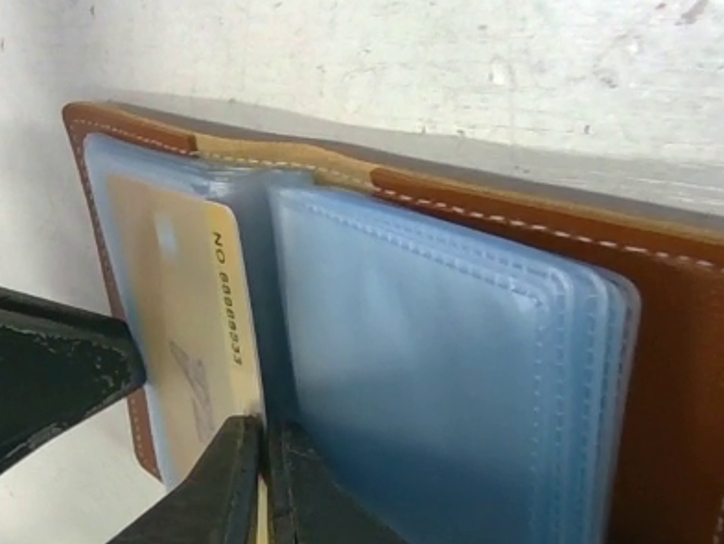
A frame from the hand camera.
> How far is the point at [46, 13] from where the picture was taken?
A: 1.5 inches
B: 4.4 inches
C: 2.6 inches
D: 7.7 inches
D
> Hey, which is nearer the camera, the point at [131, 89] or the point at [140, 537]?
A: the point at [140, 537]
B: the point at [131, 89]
A
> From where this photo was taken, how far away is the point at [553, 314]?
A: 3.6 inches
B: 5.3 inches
A
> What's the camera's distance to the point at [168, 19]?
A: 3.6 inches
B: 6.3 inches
B
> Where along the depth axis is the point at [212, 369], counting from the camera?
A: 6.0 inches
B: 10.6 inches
A
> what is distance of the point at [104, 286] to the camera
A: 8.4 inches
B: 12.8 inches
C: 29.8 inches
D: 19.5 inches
A
